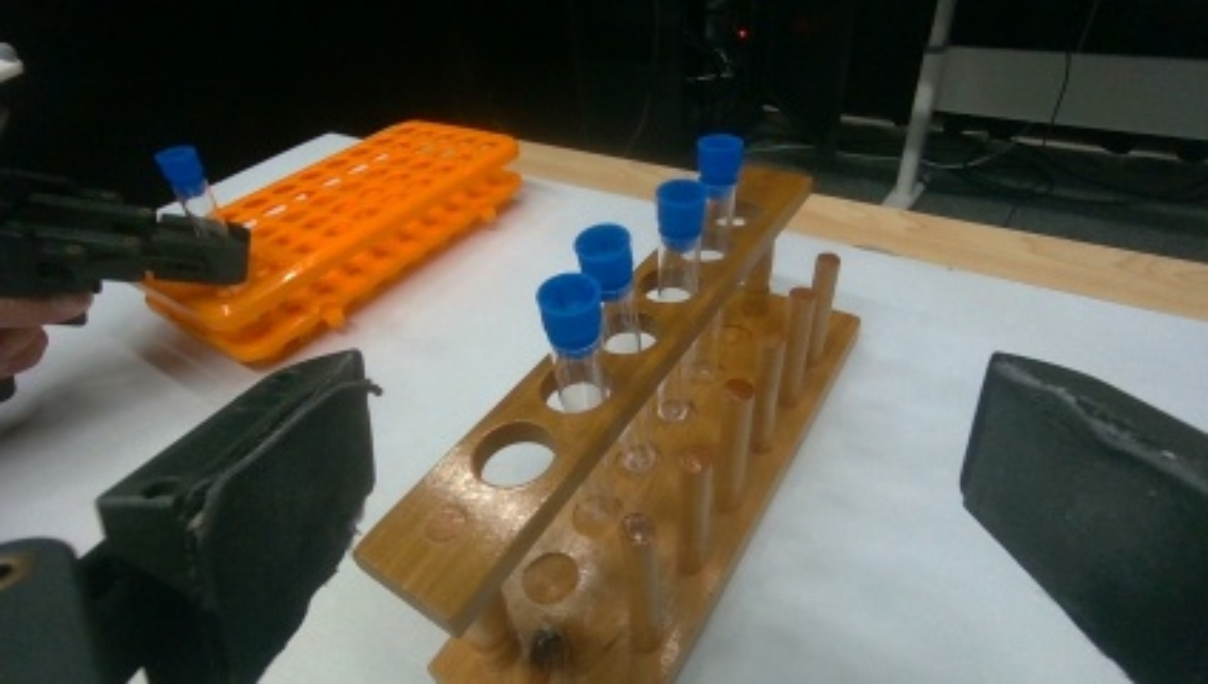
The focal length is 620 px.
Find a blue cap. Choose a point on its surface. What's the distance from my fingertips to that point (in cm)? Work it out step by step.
Where the fingertips would meet: pixel (651, 377), depth ≈ 11.2 cm
Blue cap: pixel (568, 292), depth ≈ 16.2 cm
Ahead = object depth - fingertip depth = 16.2 - 11.2 = 5.0 cm
Right of the fingertips ≈ -1.8 cm
Down from the fingertips ≈ -1.9 cm
Distance = √(ahead² + right² + down²) = √(5.0² + (-1.8)² + (-1.9)²) = 5.6 cm
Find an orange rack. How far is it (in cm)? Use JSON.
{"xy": [380, 206], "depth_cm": 39.0}
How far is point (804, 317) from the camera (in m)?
0.24
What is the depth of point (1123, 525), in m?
0.07
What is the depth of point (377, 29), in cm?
143.1
